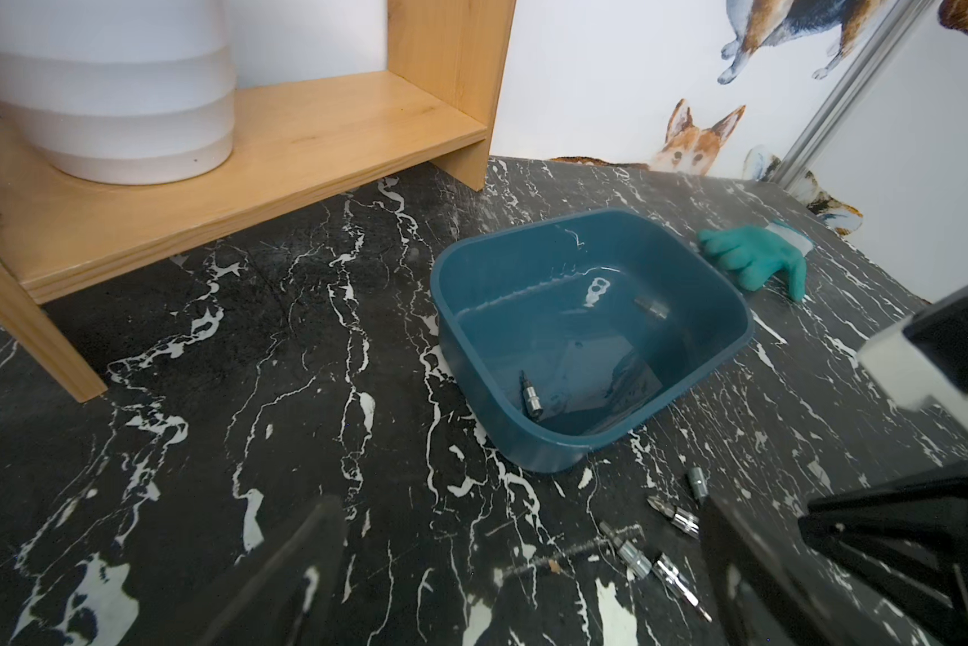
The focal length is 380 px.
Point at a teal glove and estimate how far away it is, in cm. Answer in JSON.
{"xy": [748, 251], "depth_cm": 47.8}
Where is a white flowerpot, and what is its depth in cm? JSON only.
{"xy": [114, 63], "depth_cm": 17.3}
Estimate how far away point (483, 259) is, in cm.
29.6
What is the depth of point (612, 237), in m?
0.376
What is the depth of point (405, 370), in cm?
26.9
